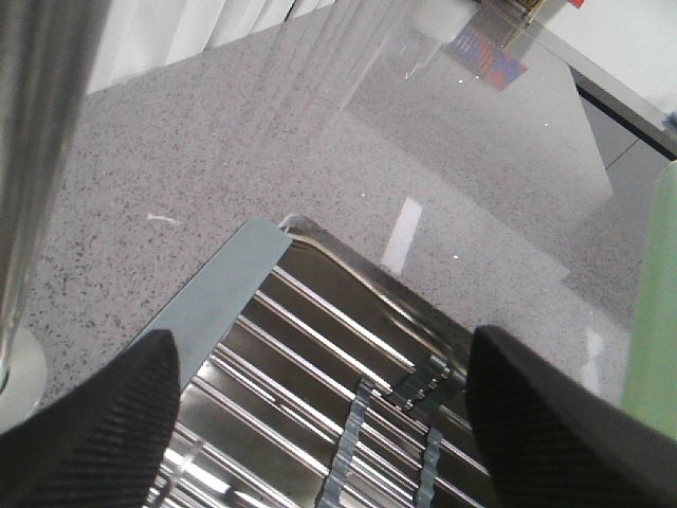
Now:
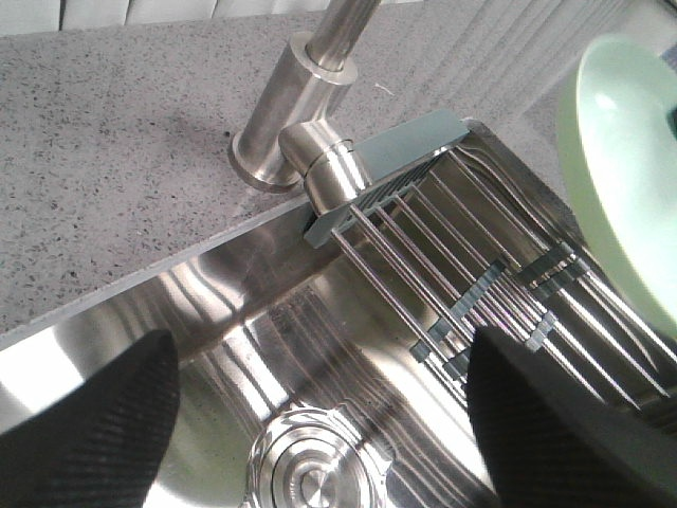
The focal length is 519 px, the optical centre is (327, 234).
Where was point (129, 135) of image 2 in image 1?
out of view
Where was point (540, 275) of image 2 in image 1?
[413, 395]
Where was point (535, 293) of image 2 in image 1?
[412, 414]
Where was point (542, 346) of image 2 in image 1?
[435, 484]
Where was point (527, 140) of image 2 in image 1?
[361, 218]
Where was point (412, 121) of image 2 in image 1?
[212, 262]
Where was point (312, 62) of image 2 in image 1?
out of view
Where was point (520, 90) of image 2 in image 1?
[340, 146]
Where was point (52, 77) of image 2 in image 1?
out of view
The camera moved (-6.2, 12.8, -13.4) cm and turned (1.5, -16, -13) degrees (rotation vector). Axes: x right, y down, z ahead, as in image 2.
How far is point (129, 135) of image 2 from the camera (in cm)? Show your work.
In image 1: out of view, so can't triangulate
Depth by eye ≈ 32.4 cm
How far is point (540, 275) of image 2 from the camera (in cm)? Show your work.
In image 1: (413, 395)
Lens distortion: small
With the camera's turn undone = (413, 395) rotated by (-1.5, 16, 13) degrees = (528, 458)
Parallax in y = 458 − 275 = 183 px
Pixels from centre = 458 − 234 = 224 px
Depth = (focal length × move down − pixels from centre × move ahead) ÷ parallax = (519 × 12.8 − 224 × (-13.4)) ÷ 183 = (6643.2 − (-3001.6)) ÷ 183 = 9644.8 ÷ 183 = 52.7 cm
